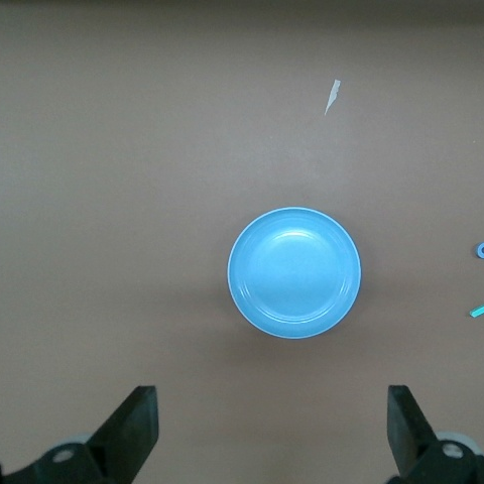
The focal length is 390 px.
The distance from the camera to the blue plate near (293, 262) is 60 cm.
